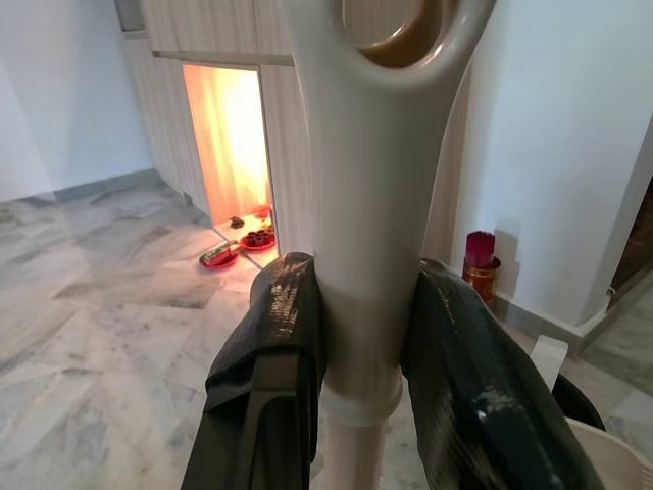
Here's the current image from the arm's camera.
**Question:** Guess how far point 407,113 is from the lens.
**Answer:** Approx. 2.4 inches

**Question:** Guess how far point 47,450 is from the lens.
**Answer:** Approx. 38.9 inches

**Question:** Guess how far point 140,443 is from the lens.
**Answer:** Approx. 39.0 inches

